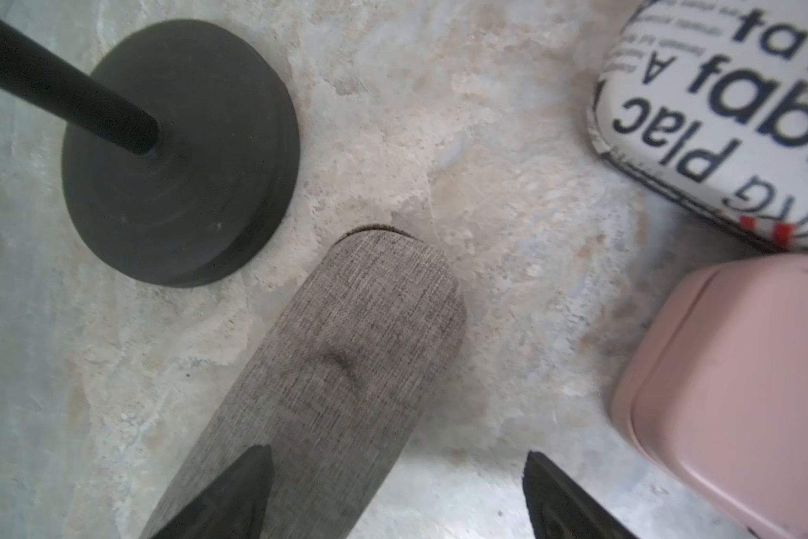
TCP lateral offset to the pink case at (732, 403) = right: 8.9 cm
